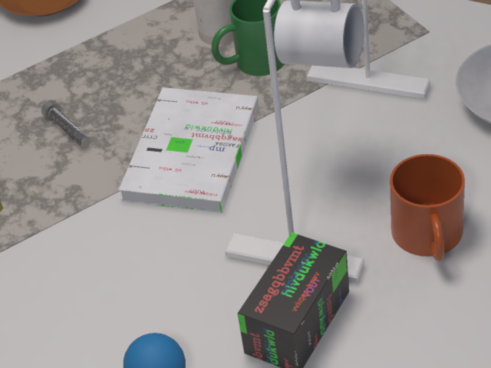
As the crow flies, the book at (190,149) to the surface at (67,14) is 0.38 meters.
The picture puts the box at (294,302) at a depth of 1.31 meters.
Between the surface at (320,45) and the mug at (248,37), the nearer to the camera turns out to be the surface at (320,45).
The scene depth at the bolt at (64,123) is 1.63 meters.
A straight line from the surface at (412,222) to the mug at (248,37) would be 0.38 meters long.
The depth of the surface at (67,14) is 1.82 meters.
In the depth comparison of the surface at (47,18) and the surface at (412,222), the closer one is the surface at (412,222).
